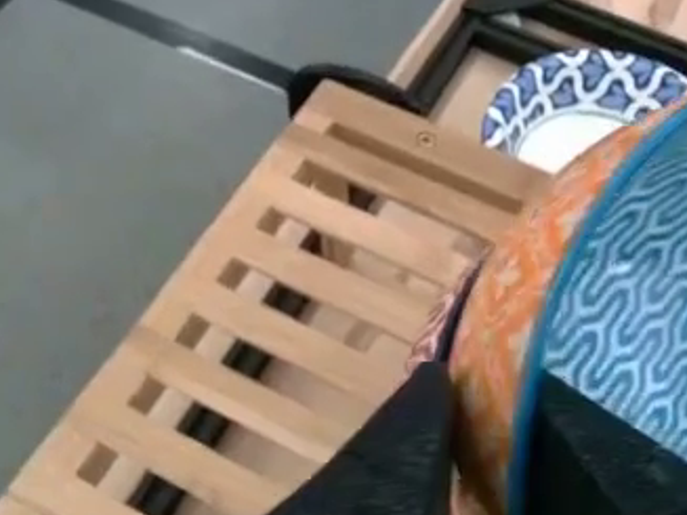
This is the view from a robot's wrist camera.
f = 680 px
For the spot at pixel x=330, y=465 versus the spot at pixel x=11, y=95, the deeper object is the spot at pixel x=11, y=95.
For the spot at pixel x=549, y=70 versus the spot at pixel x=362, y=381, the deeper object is the spot at pixel x=549, y=70.
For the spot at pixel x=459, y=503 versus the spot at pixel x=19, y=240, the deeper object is the spot at pixel x=19, y=240.
